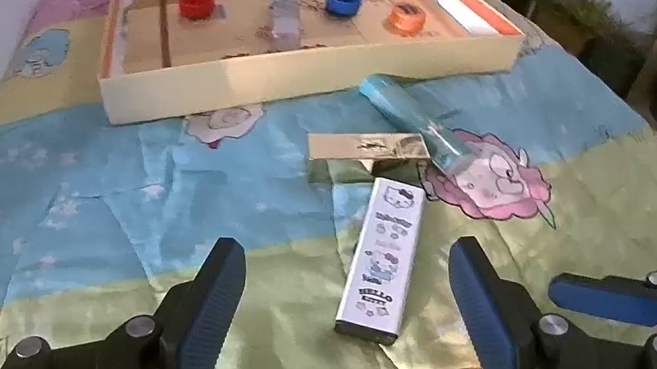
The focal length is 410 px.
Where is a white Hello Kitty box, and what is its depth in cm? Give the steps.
Position in the image: (381, 259)
Endpoints: (354, 252), (412, 268)
Apparent span = sqrt((412 - 354)^2 + (268 - 252)^2) = 60 px
True span: about 2.5 cm
Depth = focal length * true span / apparent span = 410 * 2.5 / 60 = 17.1 cm
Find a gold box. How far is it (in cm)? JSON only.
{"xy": [364, 150], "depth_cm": 19.8}
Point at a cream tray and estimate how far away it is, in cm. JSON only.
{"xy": [289, 83], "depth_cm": 23.4}
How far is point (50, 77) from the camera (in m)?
0.23
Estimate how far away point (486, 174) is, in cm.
22.0
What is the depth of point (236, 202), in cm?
18.2
